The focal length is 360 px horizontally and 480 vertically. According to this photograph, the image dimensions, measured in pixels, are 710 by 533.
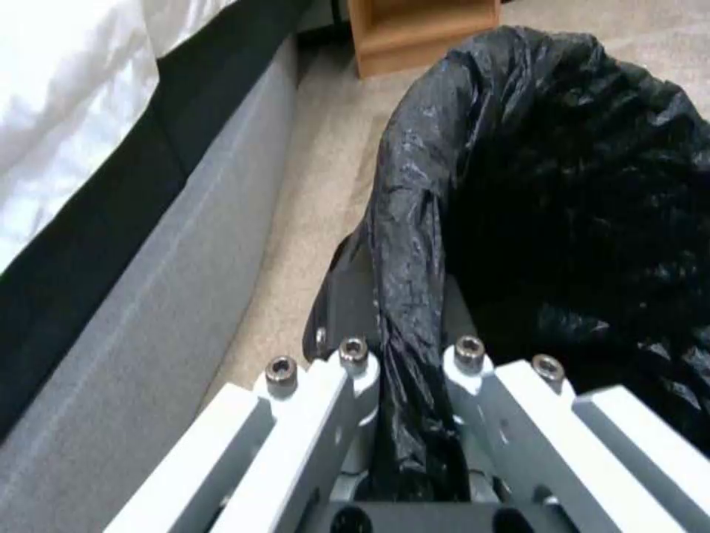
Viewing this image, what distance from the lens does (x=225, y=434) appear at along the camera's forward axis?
76mm

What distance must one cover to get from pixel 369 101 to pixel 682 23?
29.75 inches

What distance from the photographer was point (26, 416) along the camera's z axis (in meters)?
0.327

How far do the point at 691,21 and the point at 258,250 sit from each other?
1.065 meters

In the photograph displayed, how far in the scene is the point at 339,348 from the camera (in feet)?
0.318

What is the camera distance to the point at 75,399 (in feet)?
1.138

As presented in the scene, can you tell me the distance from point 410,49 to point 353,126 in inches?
10.91

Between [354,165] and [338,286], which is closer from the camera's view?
[338,286]

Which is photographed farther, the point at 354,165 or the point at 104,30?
the point at 354,165

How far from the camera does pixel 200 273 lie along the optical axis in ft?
1.667

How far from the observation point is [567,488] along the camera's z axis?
0.064 meters

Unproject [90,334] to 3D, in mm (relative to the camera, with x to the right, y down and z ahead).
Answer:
(-280, 54, 379)

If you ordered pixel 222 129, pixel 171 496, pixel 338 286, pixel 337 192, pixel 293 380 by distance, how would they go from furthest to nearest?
pixel 337 192 > pixel 222 129 > pixel 338 286 > pixel 293 380 > pixel 171 496

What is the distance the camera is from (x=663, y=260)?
0.182 meters

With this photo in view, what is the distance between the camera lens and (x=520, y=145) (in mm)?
158

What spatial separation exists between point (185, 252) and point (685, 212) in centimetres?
49.2

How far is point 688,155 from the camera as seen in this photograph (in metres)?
0.160

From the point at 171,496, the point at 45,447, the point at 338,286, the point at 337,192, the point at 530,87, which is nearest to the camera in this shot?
the point at 171,496

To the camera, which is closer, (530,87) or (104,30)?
(530,87)

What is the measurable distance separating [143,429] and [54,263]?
16.9cm

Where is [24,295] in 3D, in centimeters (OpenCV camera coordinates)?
(-29.8, 1.9, 32.2)

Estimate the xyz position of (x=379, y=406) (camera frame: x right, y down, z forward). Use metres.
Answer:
(0.006, 0.028, 0.097)

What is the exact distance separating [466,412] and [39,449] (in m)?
0.396
